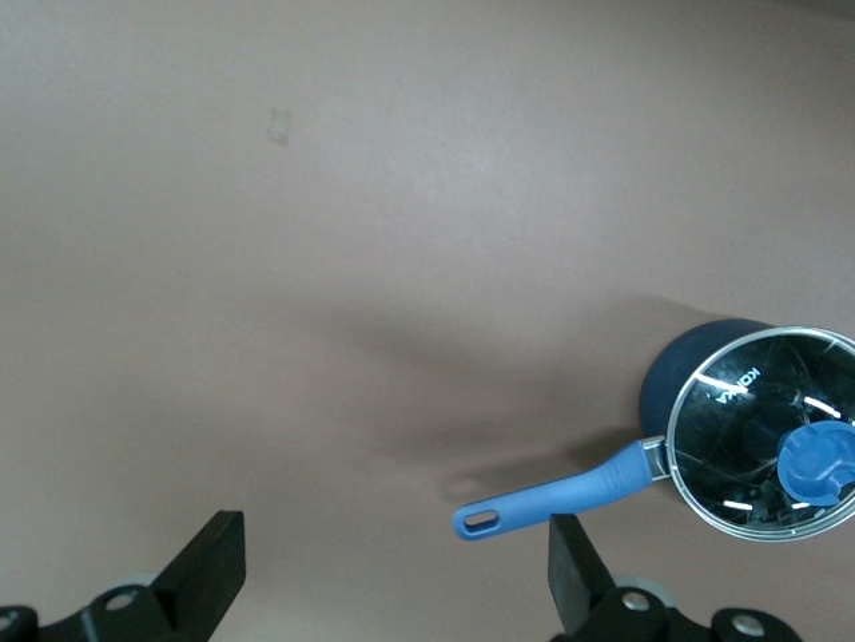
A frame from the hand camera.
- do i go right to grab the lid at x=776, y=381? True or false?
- True.
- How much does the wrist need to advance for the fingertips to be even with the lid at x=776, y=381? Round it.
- Approximately 0.21 metres.
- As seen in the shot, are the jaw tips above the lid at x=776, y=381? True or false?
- False.
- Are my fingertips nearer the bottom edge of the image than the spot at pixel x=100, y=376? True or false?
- True.
